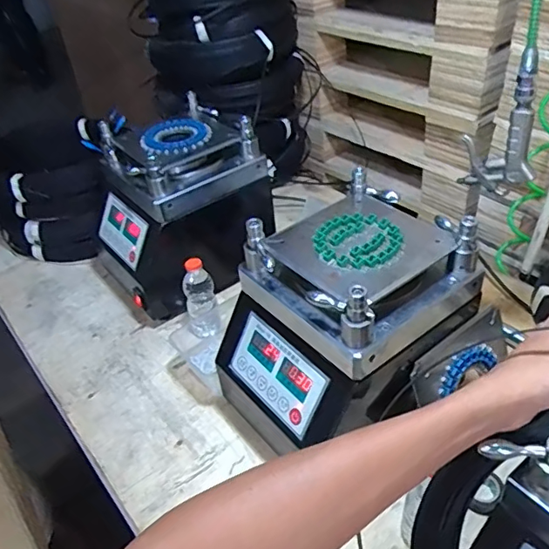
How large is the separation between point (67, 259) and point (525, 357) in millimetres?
1013

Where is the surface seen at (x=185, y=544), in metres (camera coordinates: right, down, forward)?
(-0.052, 0.158, 0.302)

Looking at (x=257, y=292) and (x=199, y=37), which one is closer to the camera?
(x=257, y=292)

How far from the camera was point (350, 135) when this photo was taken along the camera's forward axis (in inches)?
51.29

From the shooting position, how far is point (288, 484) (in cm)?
32.7

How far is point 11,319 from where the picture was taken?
3.311 feet

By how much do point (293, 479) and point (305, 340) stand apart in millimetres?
269

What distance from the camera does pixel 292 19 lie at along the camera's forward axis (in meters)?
1.223

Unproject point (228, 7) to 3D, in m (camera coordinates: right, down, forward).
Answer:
(-0.093, -0.546, 1.101)

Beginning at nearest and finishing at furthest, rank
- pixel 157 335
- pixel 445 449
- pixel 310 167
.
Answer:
pixel 445 449 → pixel 157 335 → pixel 310 167

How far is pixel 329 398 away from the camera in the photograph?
1.894ft

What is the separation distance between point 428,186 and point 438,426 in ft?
3.068

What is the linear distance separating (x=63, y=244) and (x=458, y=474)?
96.3cm

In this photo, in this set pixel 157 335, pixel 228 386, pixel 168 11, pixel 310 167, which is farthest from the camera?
pixel 310 167

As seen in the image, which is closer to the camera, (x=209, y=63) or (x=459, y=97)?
(x=459, y=97)

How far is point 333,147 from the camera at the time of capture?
1444mm

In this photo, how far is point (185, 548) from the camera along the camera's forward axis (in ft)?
0.983

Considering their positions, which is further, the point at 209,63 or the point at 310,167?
the point at 310,167

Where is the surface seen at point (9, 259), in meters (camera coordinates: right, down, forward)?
(-0.580, -0.032, 1.165)

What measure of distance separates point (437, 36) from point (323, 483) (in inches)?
36.76

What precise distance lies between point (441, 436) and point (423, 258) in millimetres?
267

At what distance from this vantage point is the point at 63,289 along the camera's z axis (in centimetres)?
105.7

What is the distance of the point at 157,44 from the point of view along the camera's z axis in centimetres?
115.2
